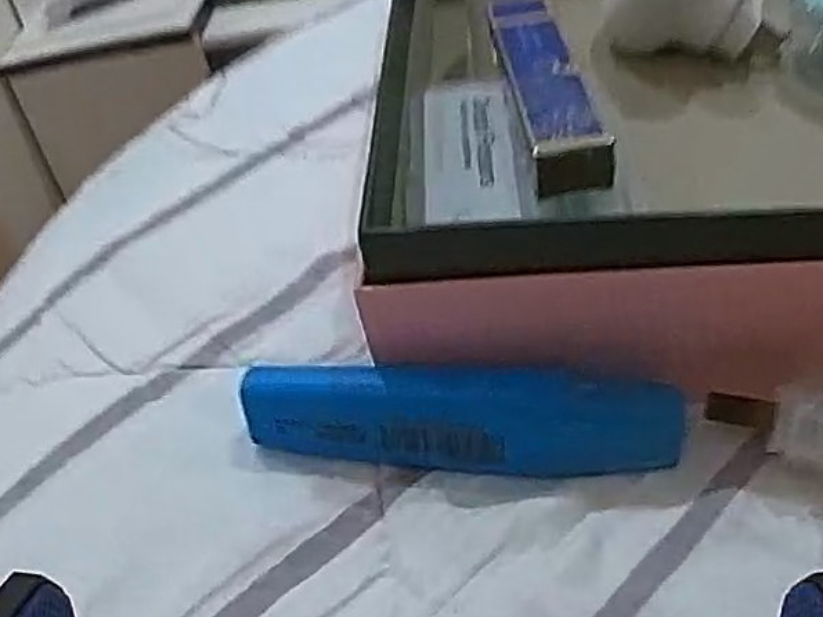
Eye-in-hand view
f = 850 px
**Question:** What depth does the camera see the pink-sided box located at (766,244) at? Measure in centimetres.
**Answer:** 16.6 centimetres from the camera.

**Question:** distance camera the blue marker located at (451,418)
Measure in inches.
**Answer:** Somewhere near 7.5 inches.

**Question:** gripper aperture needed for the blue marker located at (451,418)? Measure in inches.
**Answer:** Somewhere near 0.9 inches.

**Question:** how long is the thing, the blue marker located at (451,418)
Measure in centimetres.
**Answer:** It's 10.3 centimetres long.

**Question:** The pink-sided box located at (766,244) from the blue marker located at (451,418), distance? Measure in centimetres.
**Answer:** Around 7.8 centimetres, point to point.

